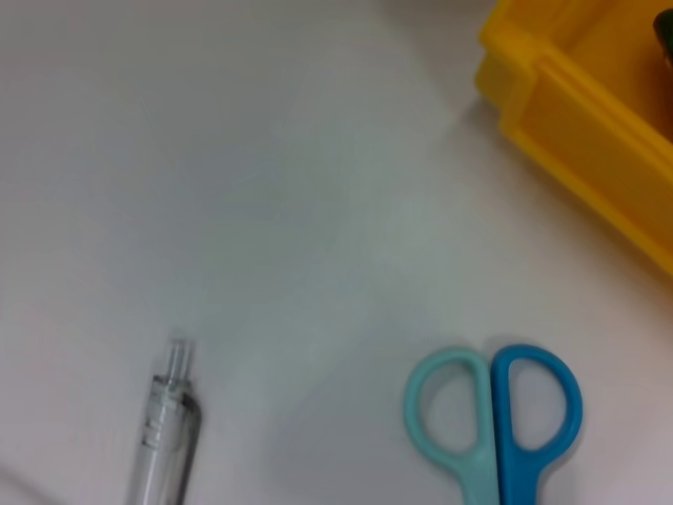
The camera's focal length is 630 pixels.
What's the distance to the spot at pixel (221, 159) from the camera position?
0.204 m
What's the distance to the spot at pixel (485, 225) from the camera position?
0.201 m
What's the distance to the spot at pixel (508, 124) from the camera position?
0.170 m
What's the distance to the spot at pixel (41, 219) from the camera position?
0.200 m
